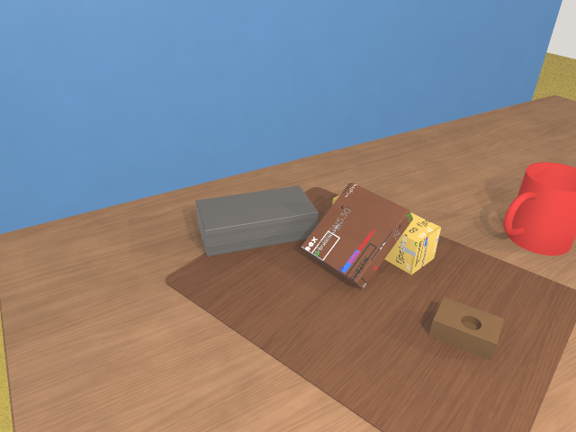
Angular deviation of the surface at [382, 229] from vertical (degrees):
54
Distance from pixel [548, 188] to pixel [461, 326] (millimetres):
229
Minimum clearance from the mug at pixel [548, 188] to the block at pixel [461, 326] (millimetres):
158
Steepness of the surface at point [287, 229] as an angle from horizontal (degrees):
90
